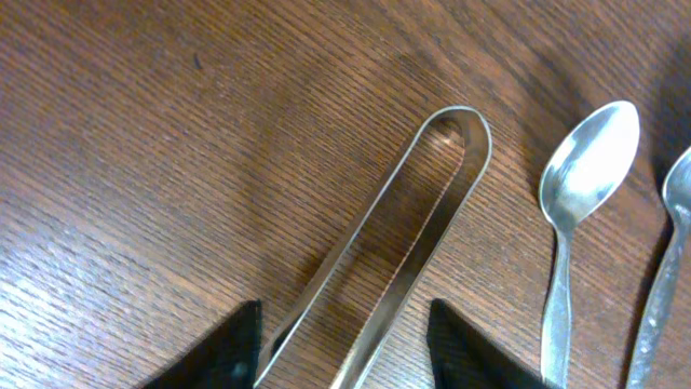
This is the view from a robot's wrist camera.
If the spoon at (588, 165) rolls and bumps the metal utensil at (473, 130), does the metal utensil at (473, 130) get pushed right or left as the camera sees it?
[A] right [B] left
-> B
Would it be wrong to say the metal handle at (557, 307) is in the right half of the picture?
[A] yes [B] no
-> B
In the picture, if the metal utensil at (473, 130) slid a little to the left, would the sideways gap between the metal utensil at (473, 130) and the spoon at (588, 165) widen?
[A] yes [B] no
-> A
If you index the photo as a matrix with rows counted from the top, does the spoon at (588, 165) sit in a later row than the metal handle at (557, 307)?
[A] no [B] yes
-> A
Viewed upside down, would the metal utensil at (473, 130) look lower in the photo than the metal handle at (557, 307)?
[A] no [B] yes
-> B
